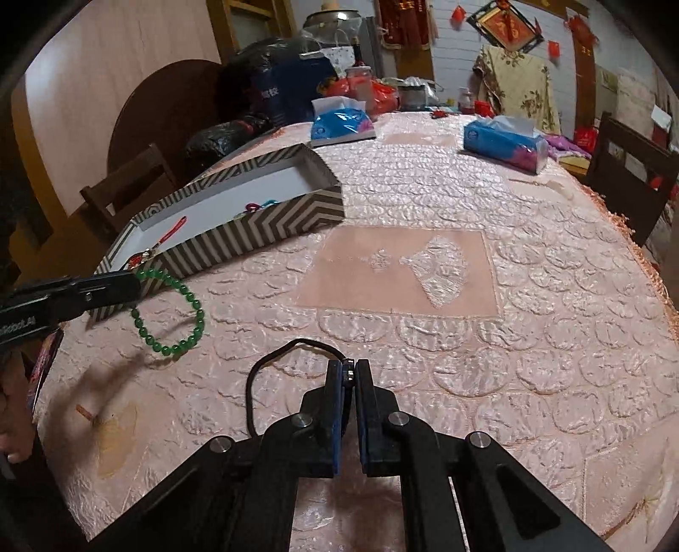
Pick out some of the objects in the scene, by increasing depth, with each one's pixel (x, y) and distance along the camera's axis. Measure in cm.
- striped cardboard box: [301, 214]; 22.1 cm
- blue tissue pack: [529, 154]; 26.3 cm
- blue tissue pack: [340, 125]; 44.1 cm
- red plastic bag: [385, 97]; 59.2 cm
- black plastic bag: [209, 145]; 72.9 cm
- red plastic bag: [483, 108]; 115.9 cm

